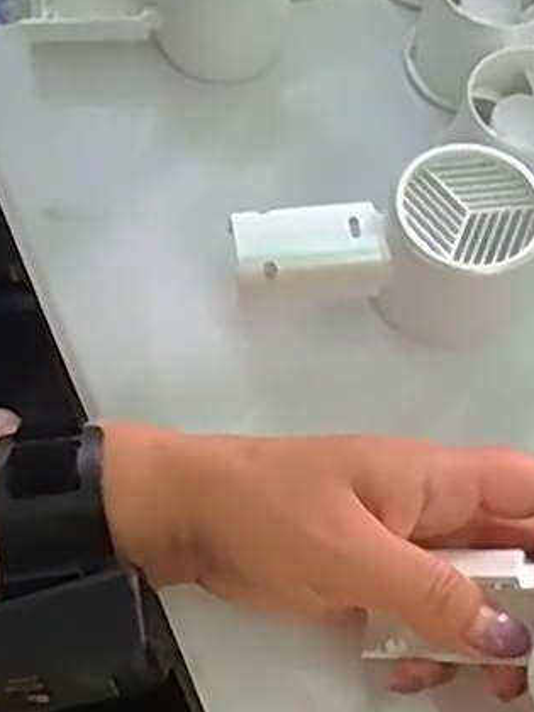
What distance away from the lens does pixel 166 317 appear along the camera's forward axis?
393mm

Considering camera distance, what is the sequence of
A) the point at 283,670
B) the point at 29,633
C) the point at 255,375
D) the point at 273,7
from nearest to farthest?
the point at 29,633, the point at 283,670, the point at 255,375, the point at 273,7

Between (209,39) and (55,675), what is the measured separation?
276 mm

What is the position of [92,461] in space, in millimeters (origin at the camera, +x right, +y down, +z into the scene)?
(-55, 33, 317)

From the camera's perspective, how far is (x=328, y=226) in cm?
36.8

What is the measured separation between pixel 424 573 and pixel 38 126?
259 mm

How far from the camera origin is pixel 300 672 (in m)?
0.348

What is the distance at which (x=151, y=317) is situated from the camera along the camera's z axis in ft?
1.290

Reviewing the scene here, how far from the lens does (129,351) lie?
0.388 meters

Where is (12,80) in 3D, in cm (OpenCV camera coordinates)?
(-11.1, -12.0, 44.0)

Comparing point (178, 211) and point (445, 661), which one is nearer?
point (445, 661)

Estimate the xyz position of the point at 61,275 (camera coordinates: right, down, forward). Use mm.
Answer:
(-81, -32, 398)

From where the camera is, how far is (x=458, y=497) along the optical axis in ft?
1.013

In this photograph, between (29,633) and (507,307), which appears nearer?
(29,633)

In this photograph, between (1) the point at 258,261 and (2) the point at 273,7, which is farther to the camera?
(2) the point at 273,7

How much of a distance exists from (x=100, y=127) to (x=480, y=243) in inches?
6.86

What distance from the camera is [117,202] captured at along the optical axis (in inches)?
16.29

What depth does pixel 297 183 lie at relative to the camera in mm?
425

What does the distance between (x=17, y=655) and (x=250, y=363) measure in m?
0.146

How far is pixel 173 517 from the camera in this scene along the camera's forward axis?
31.2cm

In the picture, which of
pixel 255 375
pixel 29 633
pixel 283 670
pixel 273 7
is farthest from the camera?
pixel 273 7

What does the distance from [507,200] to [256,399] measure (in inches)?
4.64
